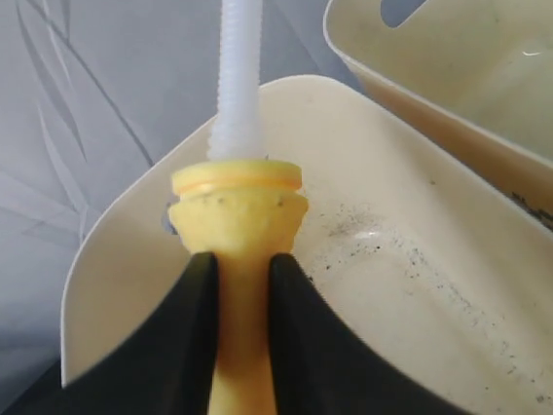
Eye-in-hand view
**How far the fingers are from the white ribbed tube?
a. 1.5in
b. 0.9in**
a

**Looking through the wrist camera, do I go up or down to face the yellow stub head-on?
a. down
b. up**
b

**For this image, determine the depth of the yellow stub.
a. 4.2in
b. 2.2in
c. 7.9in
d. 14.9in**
a

